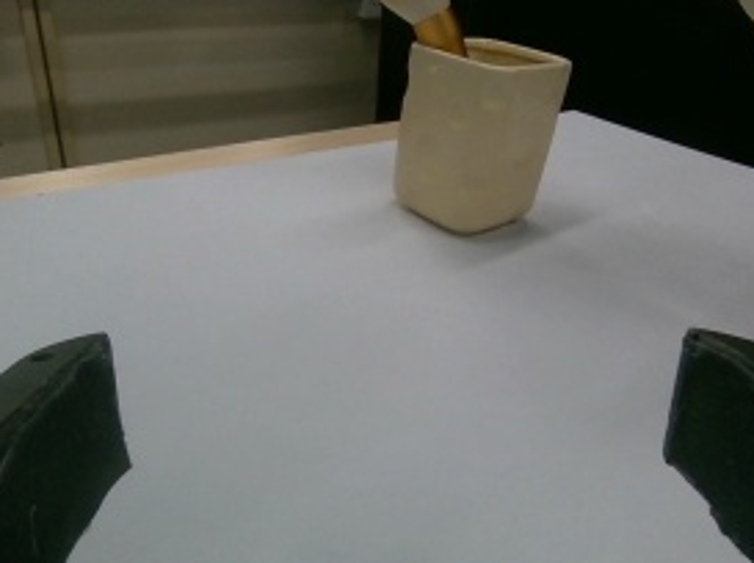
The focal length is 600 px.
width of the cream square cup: 10 cm
